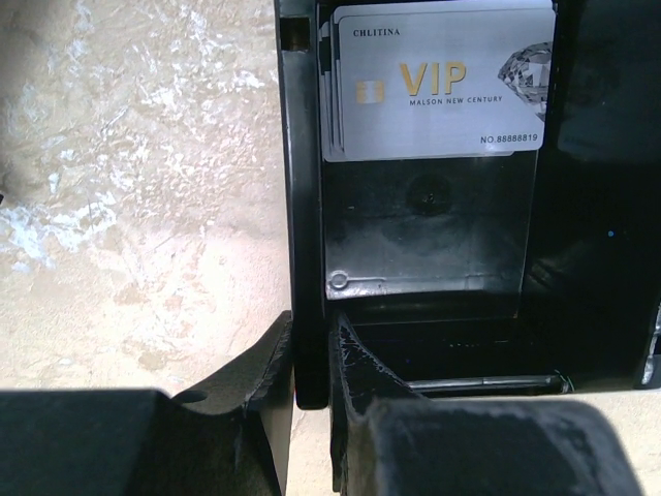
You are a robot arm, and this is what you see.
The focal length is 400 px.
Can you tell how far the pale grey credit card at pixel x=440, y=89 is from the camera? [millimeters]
167 millimeters
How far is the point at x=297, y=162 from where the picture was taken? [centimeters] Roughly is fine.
11 centimeters
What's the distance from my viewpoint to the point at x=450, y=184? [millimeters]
184 millimeters
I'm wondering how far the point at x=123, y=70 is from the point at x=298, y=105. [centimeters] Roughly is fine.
11 centimeters
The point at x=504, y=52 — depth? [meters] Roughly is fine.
0.16 meters
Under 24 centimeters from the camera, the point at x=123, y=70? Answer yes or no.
yes
